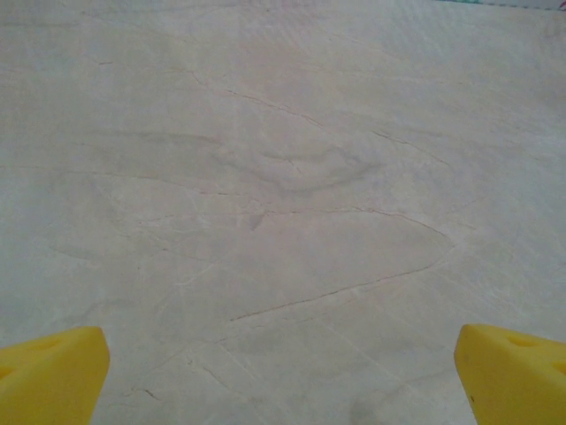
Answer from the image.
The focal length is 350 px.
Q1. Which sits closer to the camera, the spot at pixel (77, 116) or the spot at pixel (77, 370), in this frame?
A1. spot at pixel (77, 370)

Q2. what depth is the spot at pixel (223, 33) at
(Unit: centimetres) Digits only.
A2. 28.6

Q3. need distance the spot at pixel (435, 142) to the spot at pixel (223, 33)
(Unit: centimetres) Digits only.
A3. 19.0

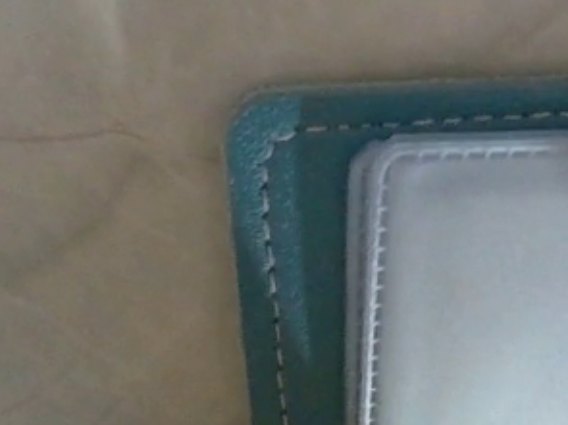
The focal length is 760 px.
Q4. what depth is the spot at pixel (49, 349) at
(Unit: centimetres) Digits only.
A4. 8.1

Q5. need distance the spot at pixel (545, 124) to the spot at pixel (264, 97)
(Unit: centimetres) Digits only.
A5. 2.8

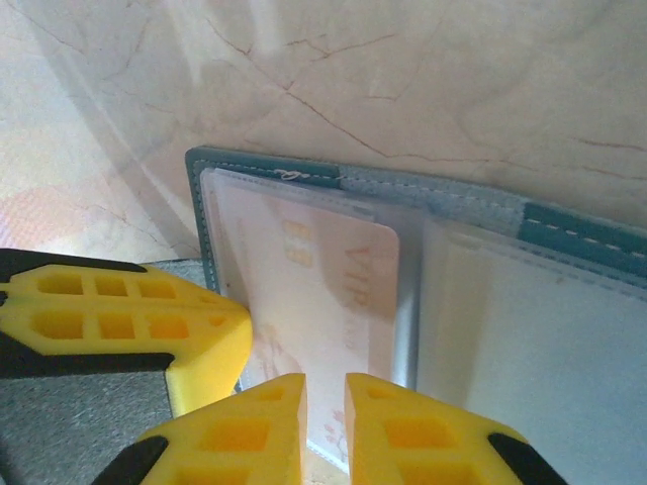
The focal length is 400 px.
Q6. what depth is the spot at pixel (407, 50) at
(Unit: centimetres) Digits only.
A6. 7.6

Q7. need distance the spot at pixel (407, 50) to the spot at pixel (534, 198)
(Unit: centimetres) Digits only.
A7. 3.7

